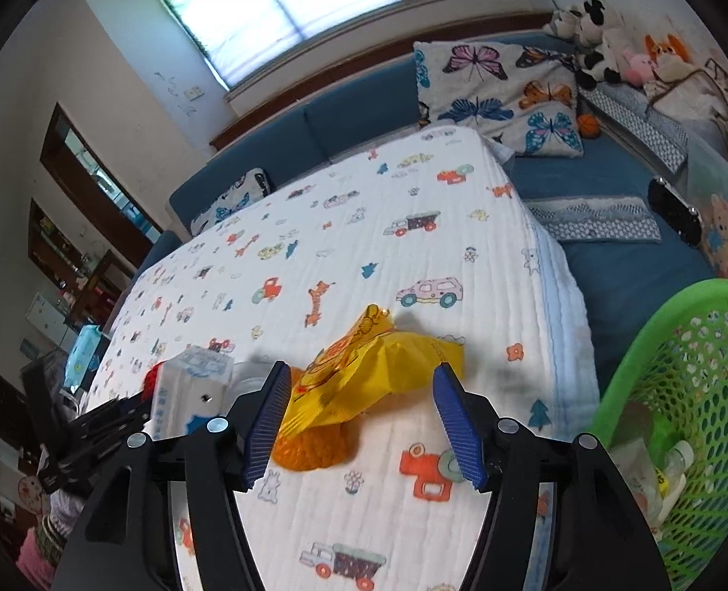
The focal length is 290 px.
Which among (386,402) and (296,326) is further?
(296,326)

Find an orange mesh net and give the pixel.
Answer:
(311, 450)

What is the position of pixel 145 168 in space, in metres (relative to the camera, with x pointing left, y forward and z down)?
(1.419, 1.373, -0.826)

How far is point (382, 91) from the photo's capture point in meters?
0.904

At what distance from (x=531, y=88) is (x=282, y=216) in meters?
0.901

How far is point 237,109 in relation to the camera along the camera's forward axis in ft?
5.277

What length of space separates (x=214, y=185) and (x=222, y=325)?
4.352 ft

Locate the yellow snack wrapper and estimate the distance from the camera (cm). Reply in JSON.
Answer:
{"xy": [382, 371], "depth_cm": 14.3}

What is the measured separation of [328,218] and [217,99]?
191.9cm

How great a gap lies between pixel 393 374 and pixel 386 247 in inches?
6.13

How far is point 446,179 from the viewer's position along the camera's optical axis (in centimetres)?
29.8

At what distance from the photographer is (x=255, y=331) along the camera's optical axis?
286mm

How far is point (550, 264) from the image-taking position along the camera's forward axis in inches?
7.28

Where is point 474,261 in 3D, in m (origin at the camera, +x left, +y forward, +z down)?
(-0.086, 0.215, -0.027)

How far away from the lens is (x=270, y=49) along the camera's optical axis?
133.1cm

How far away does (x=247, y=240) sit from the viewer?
17.09 inches

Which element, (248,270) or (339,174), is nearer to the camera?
(248,270)

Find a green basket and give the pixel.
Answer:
(667,348)

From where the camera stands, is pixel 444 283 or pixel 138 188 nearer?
pixel 444 283

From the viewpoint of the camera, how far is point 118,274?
2258mm
